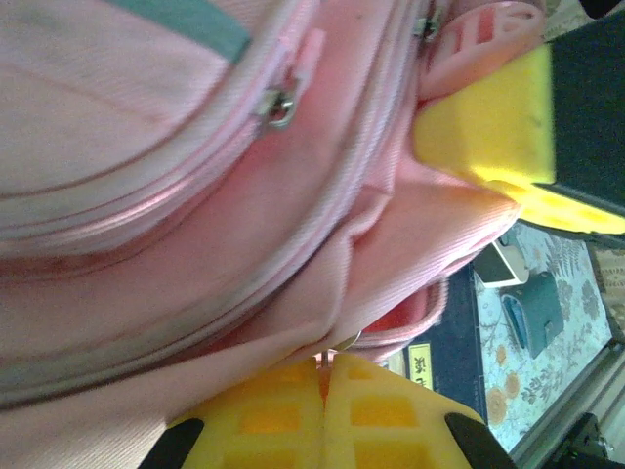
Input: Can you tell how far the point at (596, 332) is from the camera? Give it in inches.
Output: About 22.7 in
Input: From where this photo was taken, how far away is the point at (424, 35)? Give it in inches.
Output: About 4.7 in
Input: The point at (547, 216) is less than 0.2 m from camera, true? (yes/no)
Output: Yes
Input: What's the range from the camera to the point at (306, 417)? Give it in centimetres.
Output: About 6.4 cm
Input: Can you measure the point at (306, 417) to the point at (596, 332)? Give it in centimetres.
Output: About 68.1 cm
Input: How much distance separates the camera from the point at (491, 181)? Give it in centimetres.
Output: About 10.7 cm
